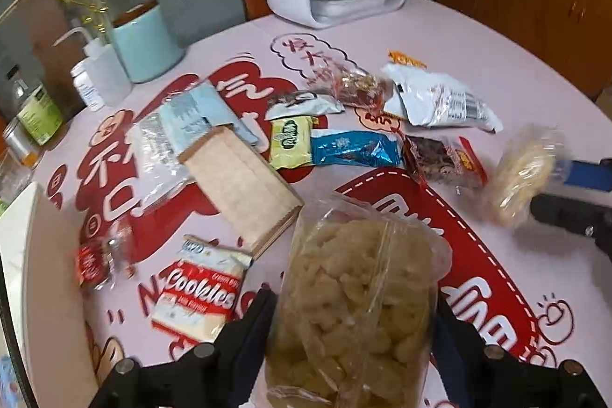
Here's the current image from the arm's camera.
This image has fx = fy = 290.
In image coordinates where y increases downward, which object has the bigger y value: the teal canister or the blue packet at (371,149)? the blue packet
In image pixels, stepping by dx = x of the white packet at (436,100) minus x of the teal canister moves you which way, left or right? right
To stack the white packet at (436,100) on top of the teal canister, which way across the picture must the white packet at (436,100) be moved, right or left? left
